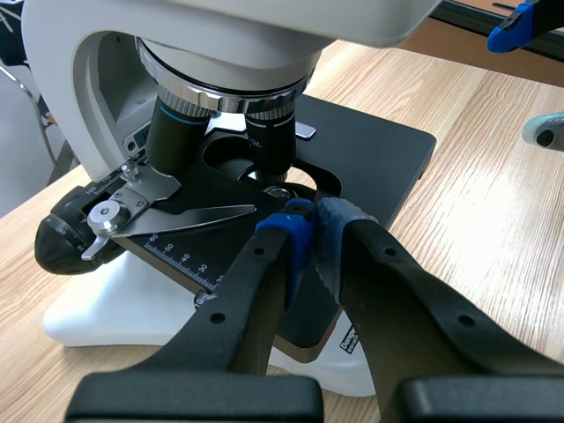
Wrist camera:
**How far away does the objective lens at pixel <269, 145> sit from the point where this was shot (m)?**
Its depth is about 0.15 m.

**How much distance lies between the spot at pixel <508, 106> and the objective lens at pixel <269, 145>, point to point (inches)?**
It's about 20 in.

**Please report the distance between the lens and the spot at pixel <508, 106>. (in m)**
Approximately 0.51 m.

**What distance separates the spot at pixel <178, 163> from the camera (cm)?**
Somewhere near 15 cm.

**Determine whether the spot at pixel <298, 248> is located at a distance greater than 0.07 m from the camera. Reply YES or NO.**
YES

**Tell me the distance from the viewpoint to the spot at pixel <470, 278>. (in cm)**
33 cm.

